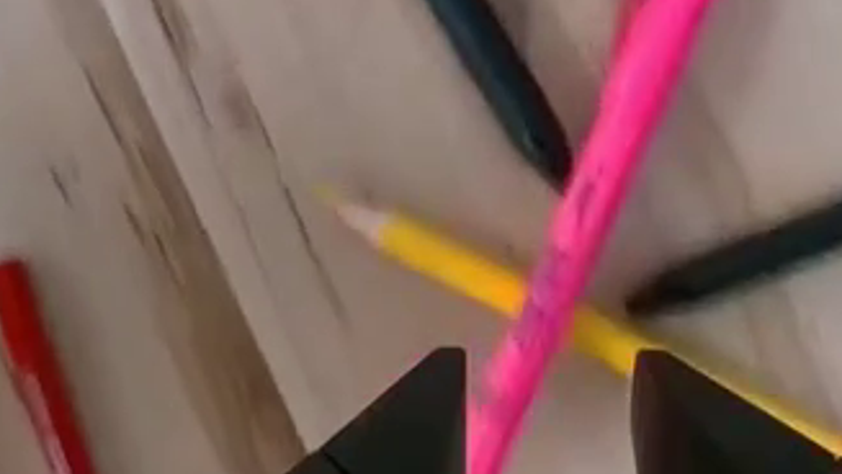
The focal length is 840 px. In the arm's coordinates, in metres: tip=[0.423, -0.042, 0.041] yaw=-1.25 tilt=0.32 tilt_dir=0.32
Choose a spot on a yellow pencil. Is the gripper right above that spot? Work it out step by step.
Yellow pencil: at (457, 266)
Where the gripper would land: (544, 345)
Error right in the picture ≈ -0.016 m
Error up in the picture ≈ 0.014 m
Picture right, in the arm's axes = (cos(yaw), sin(yaw)) = (cos(-1.25), sin(-1.25)) = (0.315, -0.949)
Picture up, in the arm's axes = (-sin(yaw), cos(yaw)) = (0.949, 0.315)
Move = error right · picture right + error up · picture up = -0.016 · (0.315, -0.949) + 0.014 · (0.949, 0.315) = (0.008, 0.020) m
Target = tip + move = (0.423, -0.042) + (0.008, 0.020) = (0.431, -0.022) m
Distance to move = √(0.008² + 0.020²) = 0.022 m
Lined up (within 0.02 m)? 0.022 ≥ 0.02, so no
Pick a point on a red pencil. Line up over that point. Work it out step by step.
Red pencil: at (37, 377)
Where the gripper would land: (544, 345)
Error right in the picture ≈ -0.095 m
Error up in the picture ≈ -0.007 m
Picture right, in the arm's axes = (cos(yaw), sin(yaw)) = (cos(-1.25), sin(-1.25)) = (0.315, -0.949)
Picture up, in the arm's axes = (-sin(yaw), cos(yaw)) = (0.949, 0.315)
Move = error right · picture right + error up · picture up = -0.095 · (0.315, -0.949) + (-0.007) · (0.949, 0.315) = (-0.037, 0.088) m
Target = tip + move = (0.423, -0.042) + (-0.037, 0.088) = (0.386, 0.046) m
Distance to move = √((-0.037)² + 0.088²) = 0.095 m
Lined up to begin with (within 0.02 m)? 0.095 ≥ 0.02, so no
